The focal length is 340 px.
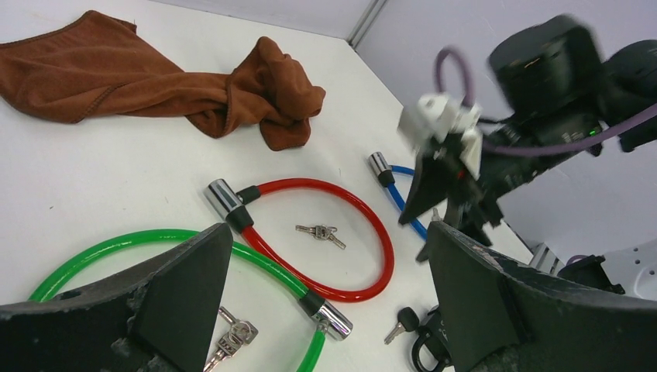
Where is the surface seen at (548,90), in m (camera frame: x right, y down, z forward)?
(0.166, -0.075, 0.256)

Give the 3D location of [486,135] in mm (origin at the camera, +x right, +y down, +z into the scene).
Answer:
(145, -49, 318)

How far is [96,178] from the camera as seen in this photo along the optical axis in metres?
0.310

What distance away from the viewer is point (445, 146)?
0.833 feet

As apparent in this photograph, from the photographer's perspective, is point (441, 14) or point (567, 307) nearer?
point (567, 307)

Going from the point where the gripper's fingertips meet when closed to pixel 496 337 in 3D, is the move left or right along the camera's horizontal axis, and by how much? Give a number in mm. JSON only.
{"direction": "right", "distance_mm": 44}

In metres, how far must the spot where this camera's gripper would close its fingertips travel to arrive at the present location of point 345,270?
0.266

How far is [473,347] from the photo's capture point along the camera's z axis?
100 mm

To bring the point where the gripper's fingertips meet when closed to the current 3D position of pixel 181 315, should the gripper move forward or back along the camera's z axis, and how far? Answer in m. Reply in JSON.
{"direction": "back", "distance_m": 0.050}

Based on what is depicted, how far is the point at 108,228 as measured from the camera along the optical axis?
289mm

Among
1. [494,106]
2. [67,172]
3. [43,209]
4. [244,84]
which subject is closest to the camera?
[43,209]

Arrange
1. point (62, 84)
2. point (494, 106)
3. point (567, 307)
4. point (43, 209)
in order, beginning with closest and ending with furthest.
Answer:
point (567, 307)
point (43, 209)
point (62, 84)
point (494, 106)

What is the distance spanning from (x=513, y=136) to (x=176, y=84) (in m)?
0.377

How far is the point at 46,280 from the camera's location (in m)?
0.235

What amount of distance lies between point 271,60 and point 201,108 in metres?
0.116

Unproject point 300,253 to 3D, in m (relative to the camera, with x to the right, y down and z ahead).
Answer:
(-0.037, 0.076, 0.381)

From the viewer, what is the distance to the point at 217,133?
0.421 metres

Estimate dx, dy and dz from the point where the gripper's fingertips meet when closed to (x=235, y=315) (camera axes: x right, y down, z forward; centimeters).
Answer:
(-8.7, 9.7, 15.2)

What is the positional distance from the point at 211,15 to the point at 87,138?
0.388 meters

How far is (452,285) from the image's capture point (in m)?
0.117

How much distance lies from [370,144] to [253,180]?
10.86 inches

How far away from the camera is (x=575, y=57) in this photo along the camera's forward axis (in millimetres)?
248

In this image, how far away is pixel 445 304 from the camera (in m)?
0.124

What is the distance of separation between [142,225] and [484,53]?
77.4 centimetres

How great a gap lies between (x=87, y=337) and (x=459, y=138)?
245 mm

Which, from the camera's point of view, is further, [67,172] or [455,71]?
[455,71]

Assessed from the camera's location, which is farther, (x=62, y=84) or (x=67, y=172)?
(x=62, y=84)
